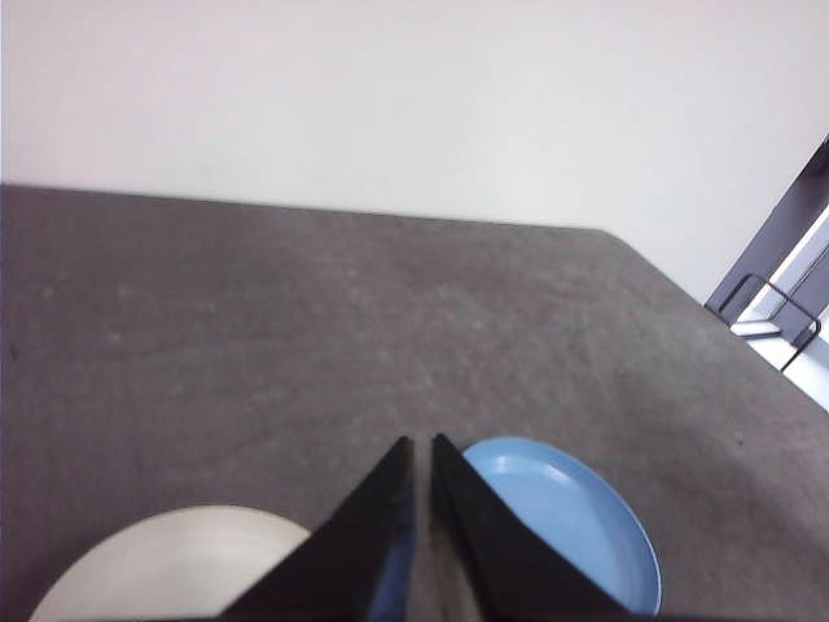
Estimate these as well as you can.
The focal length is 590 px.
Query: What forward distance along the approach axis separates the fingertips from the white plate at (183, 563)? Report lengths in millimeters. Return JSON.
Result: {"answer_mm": 212}
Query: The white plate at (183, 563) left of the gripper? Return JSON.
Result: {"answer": true}
